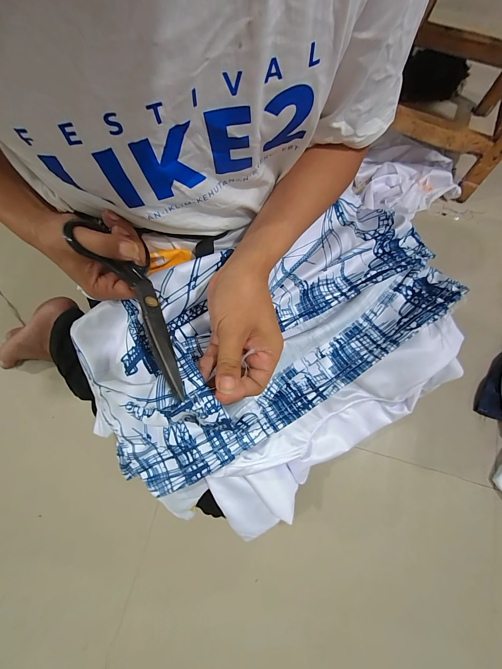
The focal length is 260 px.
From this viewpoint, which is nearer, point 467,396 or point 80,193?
point 80,193

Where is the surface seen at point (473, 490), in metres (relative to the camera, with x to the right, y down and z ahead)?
(0.407, 0.286, 0.478)

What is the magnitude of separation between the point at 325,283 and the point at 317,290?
1.7 cm

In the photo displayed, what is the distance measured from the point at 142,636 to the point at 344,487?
42.0 cm

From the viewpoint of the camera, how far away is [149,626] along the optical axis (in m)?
0.44

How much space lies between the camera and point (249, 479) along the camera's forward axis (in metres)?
0.35

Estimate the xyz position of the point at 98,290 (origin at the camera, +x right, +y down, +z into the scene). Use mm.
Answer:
(-168, -48, 288)

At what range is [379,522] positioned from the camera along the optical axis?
18.56 inches

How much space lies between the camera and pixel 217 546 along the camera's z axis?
457mm

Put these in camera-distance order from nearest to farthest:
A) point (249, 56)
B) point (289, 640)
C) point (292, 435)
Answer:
point (249, 56) → point (292, 435) → point (289, 640)

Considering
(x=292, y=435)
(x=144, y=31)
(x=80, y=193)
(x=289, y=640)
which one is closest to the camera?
(x=144, y=31)

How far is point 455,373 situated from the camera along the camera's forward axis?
38.6 cm

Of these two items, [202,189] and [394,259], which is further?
[394,259]

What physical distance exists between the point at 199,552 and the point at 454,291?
0.59 m

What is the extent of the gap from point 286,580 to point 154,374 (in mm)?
448

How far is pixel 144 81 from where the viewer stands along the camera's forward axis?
0.17 m

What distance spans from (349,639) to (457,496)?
31.1 cm

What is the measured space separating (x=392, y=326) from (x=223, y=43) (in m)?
0.35

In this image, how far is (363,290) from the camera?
374 millimetres

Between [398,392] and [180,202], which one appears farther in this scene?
[398,392]

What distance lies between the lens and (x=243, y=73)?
190mm

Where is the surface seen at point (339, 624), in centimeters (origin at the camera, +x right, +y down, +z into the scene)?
(15.5, 50.4, 45.4)

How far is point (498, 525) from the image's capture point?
467 millimetres
